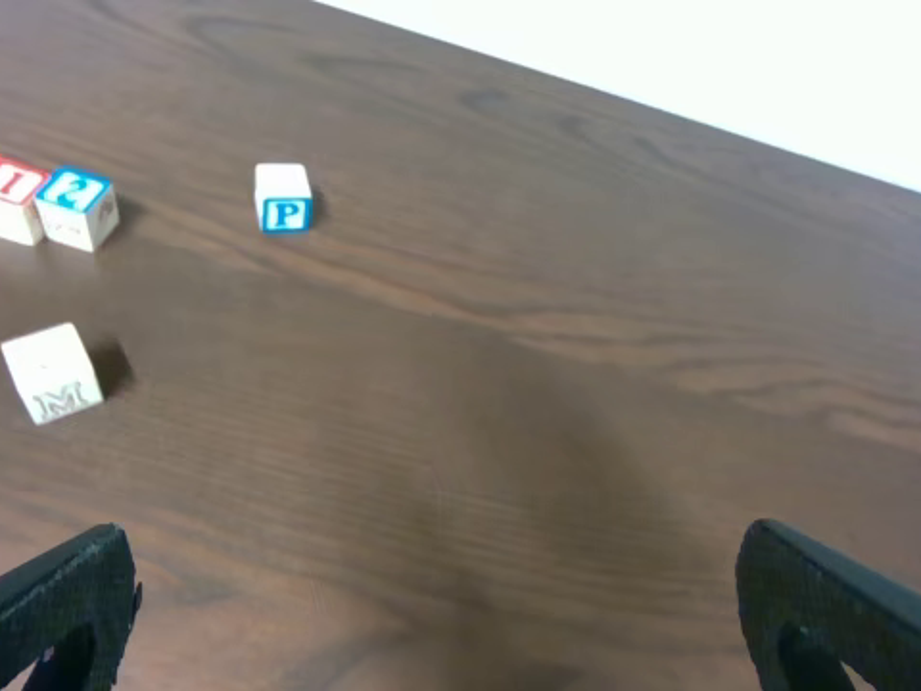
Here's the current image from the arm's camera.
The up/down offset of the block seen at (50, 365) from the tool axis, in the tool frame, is 55 millimeters down.
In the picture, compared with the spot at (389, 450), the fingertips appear lower.
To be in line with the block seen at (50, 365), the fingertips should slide 171 millimeters left.
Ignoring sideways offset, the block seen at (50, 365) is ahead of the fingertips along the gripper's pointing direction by 177 millimeters.
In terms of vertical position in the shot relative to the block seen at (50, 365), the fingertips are further down.
